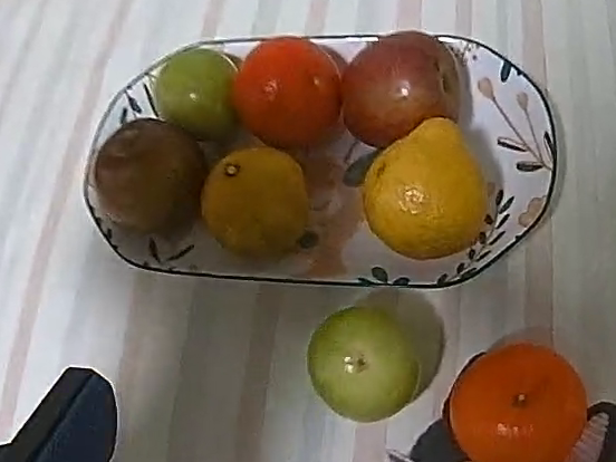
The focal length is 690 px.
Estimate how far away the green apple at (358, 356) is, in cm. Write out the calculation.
Actual size ~ 5.4 cm
Edges: (336, 311), (389, 416)
Size in pixels = sqrt((389 - 336)**2 + (416 - 311)**2) = 118 px
Depth = focal length * actual size / size in pixels = 690 * 5.4 / 118 = 31.6 cm
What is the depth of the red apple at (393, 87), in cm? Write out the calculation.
Actual size ~ 6.7 cm
Edges: (342, 107), (459, 63)
Size in pixels = sqrt((459 - 342)**2 + (107 - 63)**2) = 125 px
Depth = focal length * actual size / size in pixels = 690 * 6.7 / 125 = 37.0 cm
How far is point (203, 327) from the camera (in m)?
0.375
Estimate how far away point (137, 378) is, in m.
0.366
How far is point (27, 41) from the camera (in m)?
0.509
